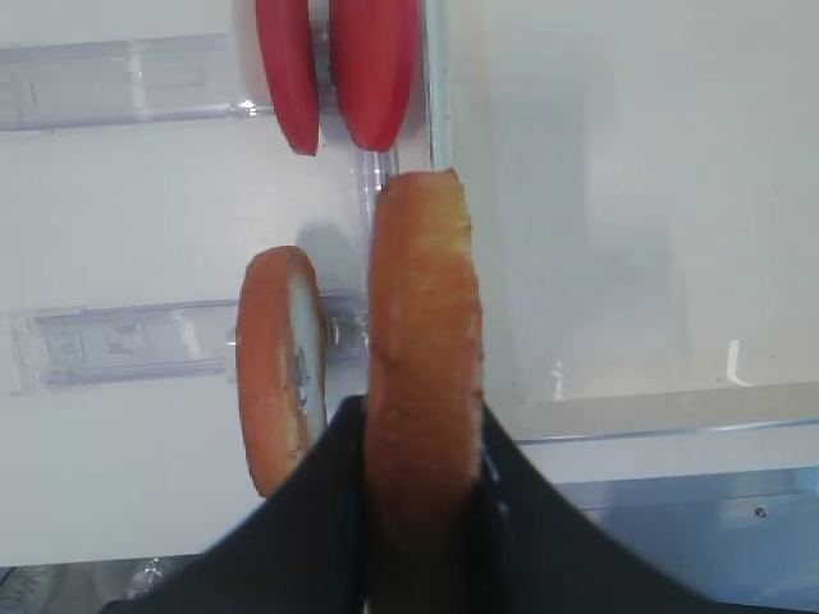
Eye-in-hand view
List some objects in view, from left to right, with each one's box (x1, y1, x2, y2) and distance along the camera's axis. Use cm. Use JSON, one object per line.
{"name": "translucent white plastic bin", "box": [0, 5, 430, 565], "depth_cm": 28.0}
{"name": "clear plastic tube", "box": [0, 26, 335, 132], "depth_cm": 27.2}
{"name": "clear plastic tube", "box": [12, 294, 369, 394], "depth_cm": 29.3}
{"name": "orange-brown curved piece", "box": [237, 247, 326, 498], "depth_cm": 20.2}
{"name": "red elongated object", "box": [256, 0, 319, 155], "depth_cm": 19.4}
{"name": "red elongated object", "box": [330, 0, 421, 151], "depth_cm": 20.3}
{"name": "orange-brown curved piece", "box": [365, 171, 482, 556], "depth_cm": 8.0}

